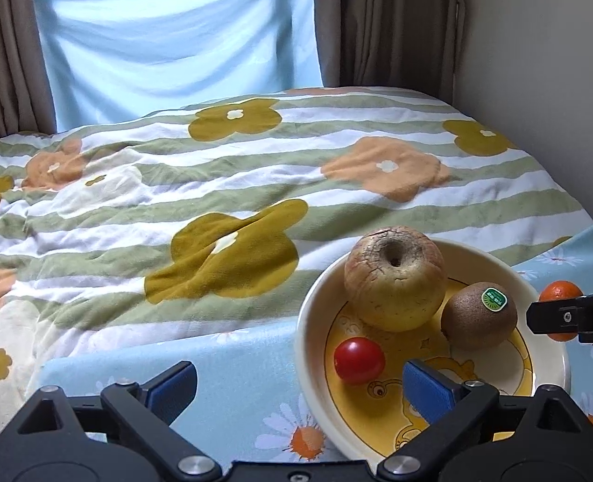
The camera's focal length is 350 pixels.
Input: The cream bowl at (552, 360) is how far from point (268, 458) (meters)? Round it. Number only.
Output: 0.21
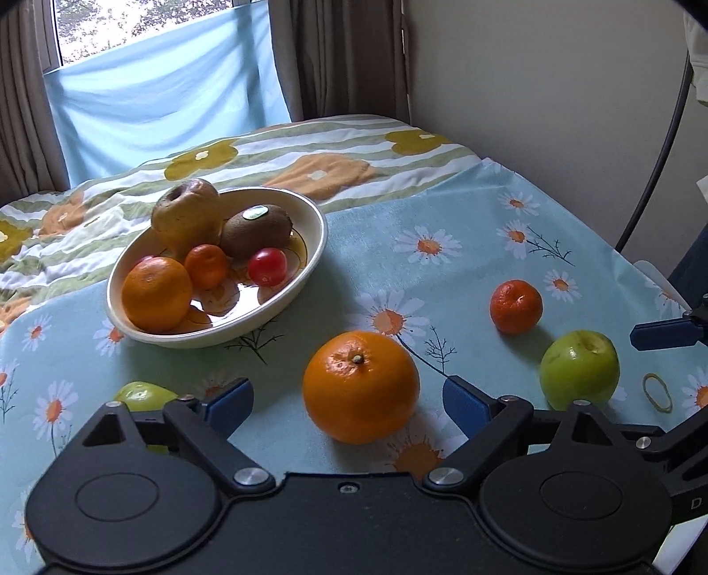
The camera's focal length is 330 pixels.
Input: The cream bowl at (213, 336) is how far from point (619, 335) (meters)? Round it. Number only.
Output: 0.31
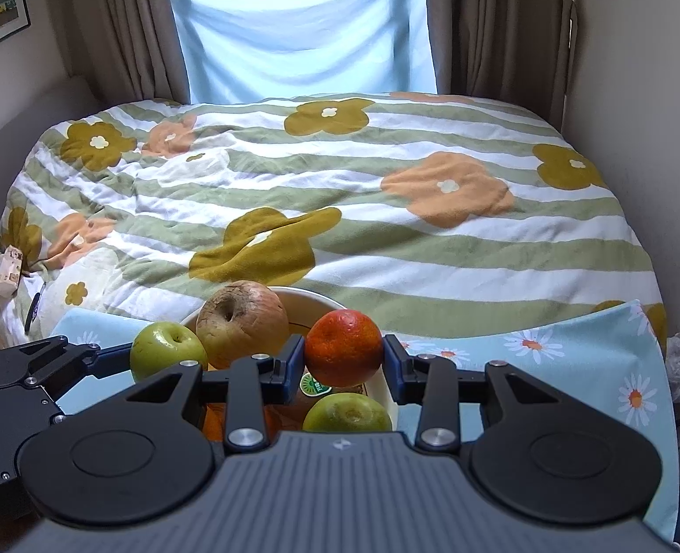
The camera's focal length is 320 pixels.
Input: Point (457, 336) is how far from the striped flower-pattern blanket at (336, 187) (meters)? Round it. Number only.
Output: 0.42
